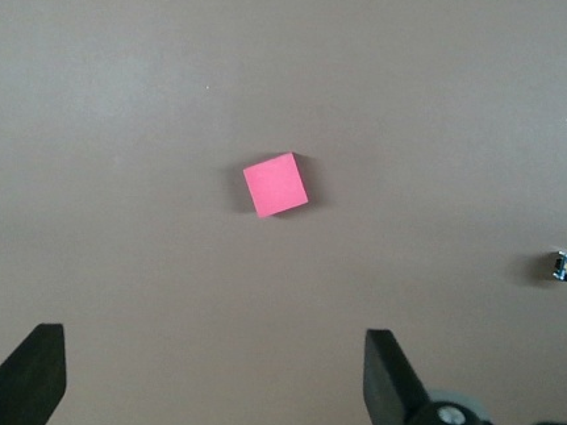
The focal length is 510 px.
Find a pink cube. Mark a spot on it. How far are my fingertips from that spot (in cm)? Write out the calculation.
Where the fingertips would meet: at (215, 357), depth ~ 16.4 cm
Pink cube: at (274, 179), depth ~ 57.8 cm
Forward = object depth - fingertip depth = 57.8 - 16.4 = 41.4 cm
Right of the fingertips ~ 4.1 cm
Down from the fingertips ~ -4.6 cm
Total distance = sqrt(forward**2 + right**2 + down**2) = sqrt(41.4**2 + 4.1**2 + (-4.6)**2) = 41.9 cm
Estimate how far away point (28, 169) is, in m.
0.670
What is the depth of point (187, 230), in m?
0.652
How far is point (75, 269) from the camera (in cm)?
66.9
